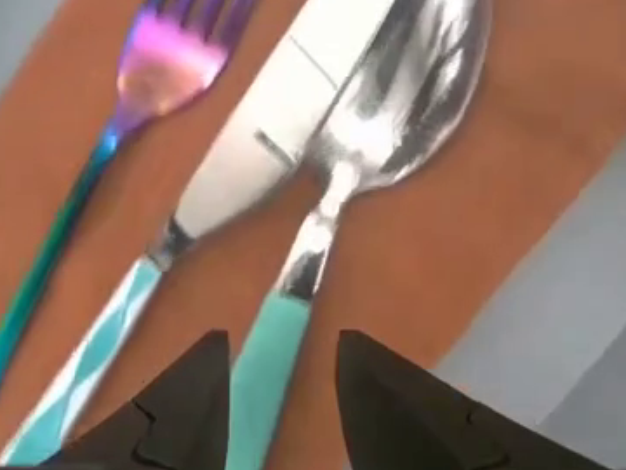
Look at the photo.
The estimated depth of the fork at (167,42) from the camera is 5.2 inches.
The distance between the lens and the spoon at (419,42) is 5.1 inches.
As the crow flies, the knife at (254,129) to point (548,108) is 2.5 inches.
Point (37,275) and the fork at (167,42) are 2.6 inches apart.
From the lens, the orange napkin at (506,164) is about 5.2 inches away.
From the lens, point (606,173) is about 5.5 inches away.
